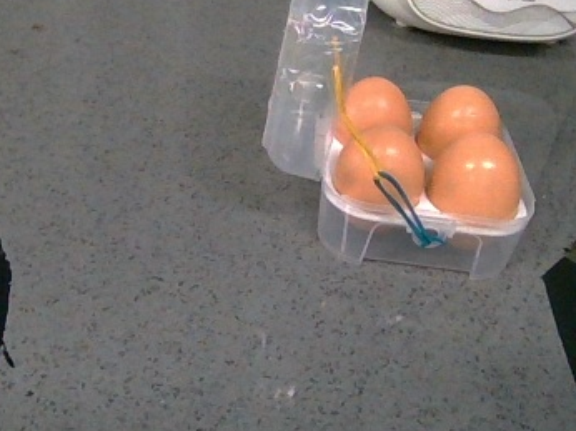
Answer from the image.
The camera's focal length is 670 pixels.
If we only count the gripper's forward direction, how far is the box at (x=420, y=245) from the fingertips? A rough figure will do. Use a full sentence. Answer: Along the gripper's pointing direction, the box at (x=420, y=245) lies ahead of the fingertips by 0.16 m.
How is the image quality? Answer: The image is slightly soft and grainy, but the main objects are clear.
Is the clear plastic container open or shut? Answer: Open
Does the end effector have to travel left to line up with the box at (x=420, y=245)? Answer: no
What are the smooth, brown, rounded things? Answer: Eggs
